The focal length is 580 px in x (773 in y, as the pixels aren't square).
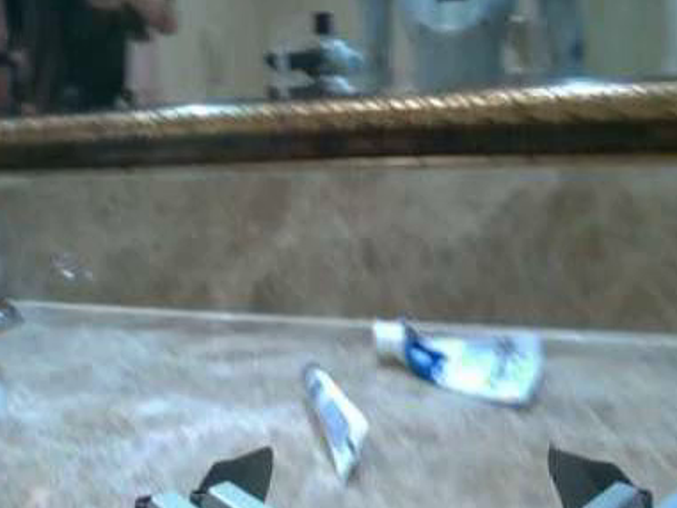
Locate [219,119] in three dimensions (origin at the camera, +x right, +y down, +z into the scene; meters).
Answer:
(-0.113, -0.096, 0.565)

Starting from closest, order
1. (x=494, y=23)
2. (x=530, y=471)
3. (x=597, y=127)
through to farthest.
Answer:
(x=530, y=471) → (x=597, y=127) → (x=494, y=23)

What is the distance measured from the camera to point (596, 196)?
0.459 meters

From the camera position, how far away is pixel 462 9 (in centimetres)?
113.9

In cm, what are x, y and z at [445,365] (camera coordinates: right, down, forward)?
(8.1, 6.4, 43.4)

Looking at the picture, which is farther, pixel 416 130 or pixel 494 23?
pixel 494 23

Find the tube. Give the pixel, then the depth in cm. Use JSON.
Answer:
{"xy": [334, 418], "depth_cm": 37.5}

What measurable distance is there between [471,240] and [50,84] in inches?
56.26

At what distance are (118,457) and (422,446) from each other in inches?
7.55

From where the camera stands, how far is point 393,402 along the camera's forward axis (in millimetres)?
407

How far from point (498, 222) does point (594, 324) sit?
102 mm

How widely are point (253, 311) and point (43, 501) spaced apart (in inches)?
10.32

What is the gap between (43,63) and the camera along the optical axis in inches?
62.20

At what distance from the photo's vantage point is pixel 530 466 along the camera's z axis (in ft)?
1.090

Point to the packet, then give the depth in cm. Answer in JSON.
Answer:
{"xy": [461, 361], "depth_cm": 43.7}

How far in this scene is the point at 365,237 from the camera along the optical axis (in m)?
0.530

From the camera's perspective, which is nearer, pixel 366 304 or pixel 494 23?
pixel 366 304

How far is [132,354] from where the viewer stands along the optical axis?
0.520 metres

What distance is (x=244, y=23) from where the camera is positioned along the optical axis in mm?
2829
